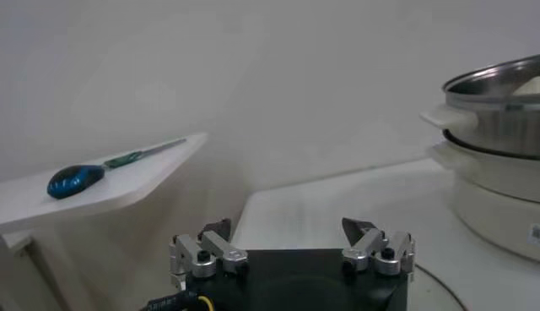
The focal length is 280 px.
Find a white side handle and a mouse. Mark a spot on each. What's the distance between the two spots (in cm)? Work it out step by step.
White side handle: at (454, 119), depth ≈ 35.7 cm
Mouse: at (76, 177), depth ≈ 42.5 cm
Offset across the image ≈ 54.6 cm
Depth offset = 42.5 − 35.7 = 6.8 cm
Total distance = √(offset across the image² + depth offset²) = √(54.6² + 6.8²) = 55.0 cm
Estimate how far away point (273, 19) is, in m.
0.630
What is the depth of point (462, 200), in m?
0.427
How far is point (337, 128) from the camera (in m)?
0.707
